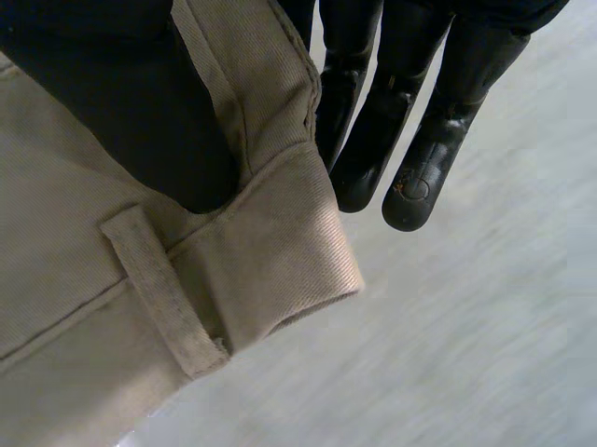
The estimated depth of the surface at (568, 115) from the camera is 56.4 centimeters.
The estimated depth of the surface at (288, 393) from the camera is 52.0 centimeters.
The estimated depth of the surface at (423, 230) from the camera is 54.6 centimeters.
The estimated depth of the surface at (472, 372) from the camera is 51.8 centimeters.
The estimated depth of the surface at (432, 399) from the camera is 51.4 centimeters.
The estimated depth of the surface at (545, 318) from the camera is 52.5 centimeters.
